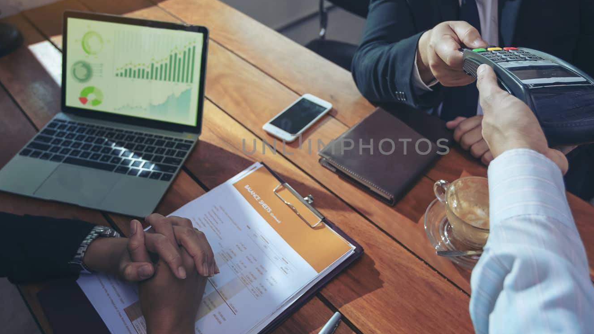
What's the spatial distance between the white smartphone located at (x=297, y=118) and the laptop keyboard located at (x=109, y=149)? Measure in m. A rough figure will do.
0.29
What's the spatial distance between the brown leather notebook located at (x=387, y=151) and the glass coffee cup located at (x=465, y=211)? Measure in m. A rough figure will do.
0.17
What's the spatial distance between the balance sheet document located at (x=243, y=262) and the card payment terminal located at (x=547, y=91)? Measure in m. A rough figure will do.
0.40
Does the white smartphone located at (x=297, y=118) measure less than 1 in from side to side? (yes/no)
no
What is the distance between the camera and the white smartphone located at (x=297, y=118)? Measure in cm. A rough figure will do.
86
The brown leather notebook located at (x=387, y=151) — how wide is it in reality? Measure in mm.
136
